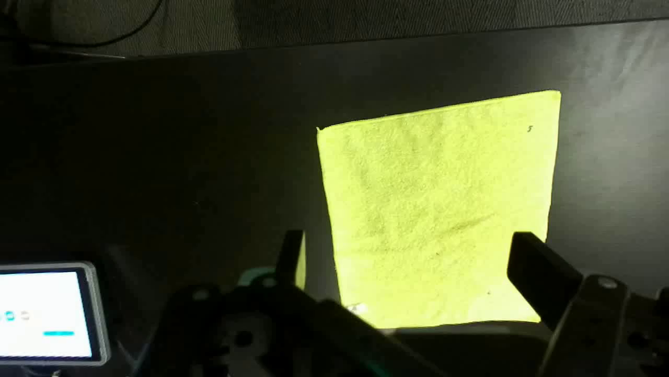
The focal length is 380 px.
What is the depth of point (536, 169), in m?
0.522
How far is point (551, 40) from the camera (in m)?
0.456
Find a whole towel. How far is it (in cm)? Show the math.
Location: (436, 199)
Endpoints: (332, 236), (550, 205)
Apparent span = √((550 − 332)² + (236 − 205)²) = 220 px
Real span ≈ 31.9 cm
Depth = focal length × real span / apparent span = 380 × 31.9 / 220 = 55.1 cm
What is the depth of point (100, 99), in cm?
56.7
